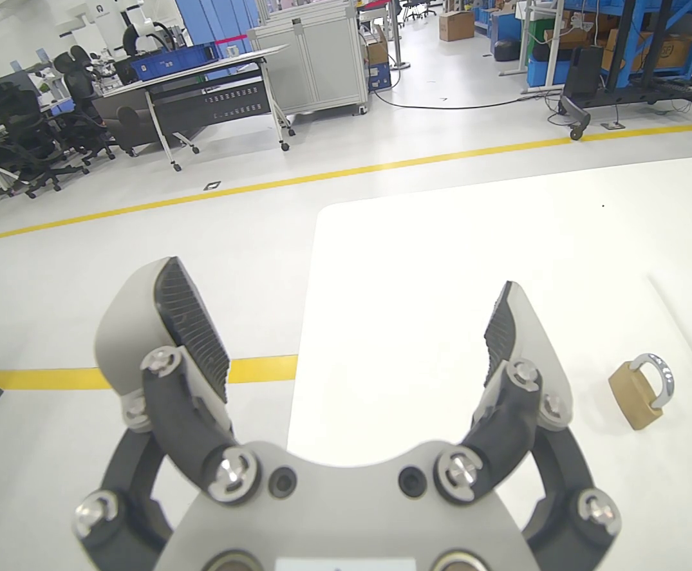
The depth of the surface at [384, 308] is 35.5 cm.
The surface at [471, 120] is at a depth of 239.2 cm.
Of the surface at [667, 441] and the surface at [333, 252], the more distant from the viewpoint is the surface at [333, 252].
